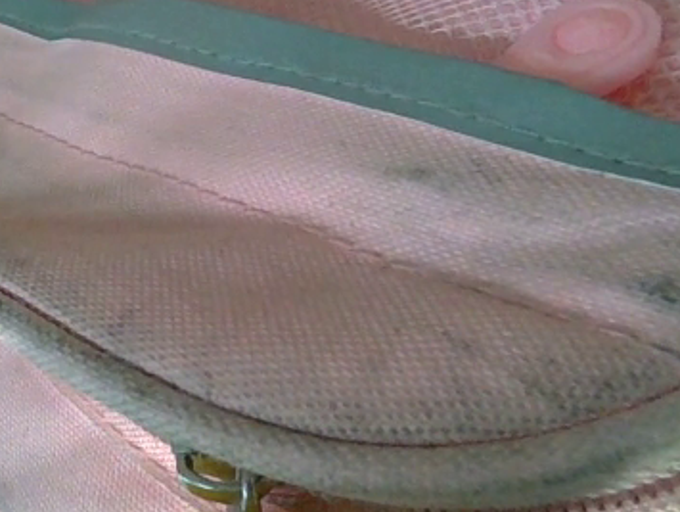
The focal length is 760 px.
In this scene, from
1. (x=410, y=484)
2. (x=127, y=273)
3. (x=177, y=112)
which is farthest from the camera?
(x=177, y=112)

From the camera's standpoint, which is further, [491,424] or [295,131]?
[295,131]

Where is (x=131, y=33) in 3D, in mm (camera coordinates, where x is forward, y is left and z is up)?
(136, 38, 41)

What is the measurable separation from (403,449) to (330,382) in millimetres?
11

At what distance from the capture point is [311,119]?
0.112 metres

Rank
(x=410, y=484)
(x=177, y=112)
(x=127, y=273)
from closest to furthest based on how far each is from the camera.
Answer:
(x=410, y=484), (x=127, y=273), (x=177, y=112)

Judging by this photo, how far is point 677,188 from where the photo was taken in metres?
0.089

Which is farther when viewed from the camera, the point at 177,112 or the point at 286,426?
the point at 177,112

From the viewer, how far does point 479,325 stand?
86 mm

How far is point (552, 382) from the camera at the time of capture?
8.1 centimetres

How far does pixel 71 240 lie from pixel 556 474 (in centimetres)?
7.0

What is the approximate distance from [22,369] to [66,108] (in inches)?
1.89

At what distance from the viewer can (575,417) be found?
3.09 inches

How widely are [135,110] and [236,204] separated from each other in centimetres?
3.3

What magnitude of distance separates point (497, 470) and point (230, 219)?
0.166 ft

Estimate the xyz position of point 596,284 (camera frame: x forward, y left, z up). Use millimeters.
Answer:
(85, -27, -3)

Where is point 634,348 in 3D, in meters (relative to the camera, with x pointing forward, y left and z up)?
(0.082, -0.030, -0.009)

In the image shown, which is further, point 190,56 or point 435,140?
point 190,56

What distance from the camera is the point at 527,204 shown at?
0.093 metres

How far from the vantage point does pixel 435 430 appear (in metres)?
0.079

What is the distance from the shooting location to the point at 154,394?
0.084 metres

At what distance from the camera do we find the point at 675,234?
8.5cm

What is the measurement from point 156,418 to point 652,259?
56 millimetres
